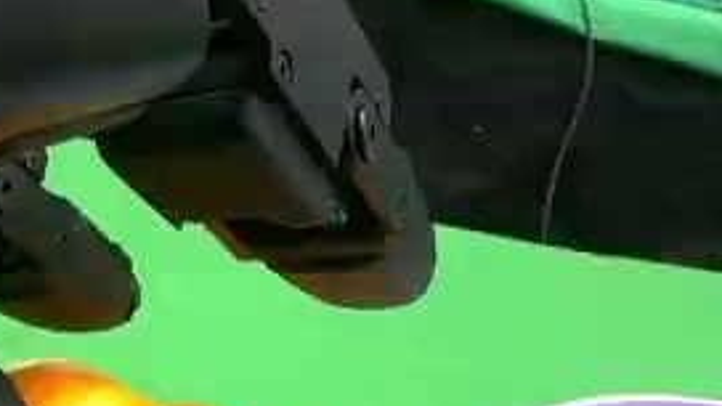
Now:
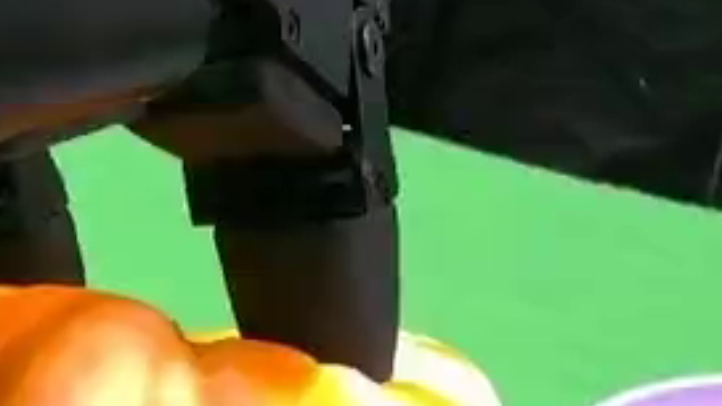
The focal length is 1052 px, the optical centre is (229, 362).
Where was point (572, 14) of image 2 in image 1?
[411, 68]
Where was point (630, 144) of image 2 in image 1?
[470, 185]
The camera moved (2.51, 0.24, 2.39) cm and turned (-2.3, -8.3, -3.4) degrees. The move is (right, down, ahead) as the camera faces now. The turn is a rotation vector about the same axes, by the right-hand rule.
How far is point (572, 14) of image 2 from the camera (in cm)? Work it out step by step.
Same point in image 1: (411, 68)
Lens distortion: small
With the camera's turn undone = (411, 68) rotated by (2.3, 8.3, 3.4) degrees = (596, 26)
Parallax in x = 596 - 572 = 24 px
Pixels from centre = 596 - 229 = 367 px
Depth = (focal length · move right - pixels from centre · move ahead) / parallax = (1052 · 2.51 - 367 · 2.39) / 24 = (2640.52 - 877.13) / 24 = 1763.39 / 24 = 73.5 cm
